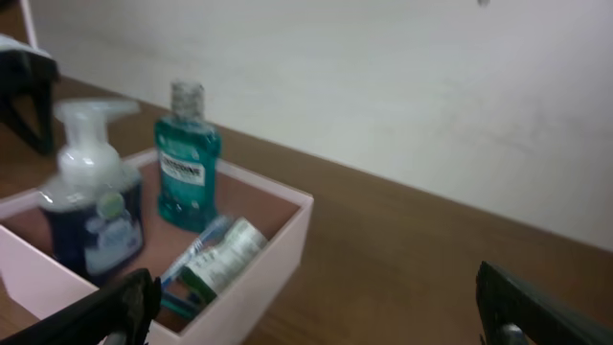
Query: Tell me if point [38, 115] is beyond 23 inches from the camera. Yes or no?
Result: No.
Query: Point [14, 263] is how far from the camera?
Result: Somewhere near 9 inches.
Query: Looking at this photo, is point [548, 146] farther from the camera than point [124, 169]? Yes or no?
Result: Yes.
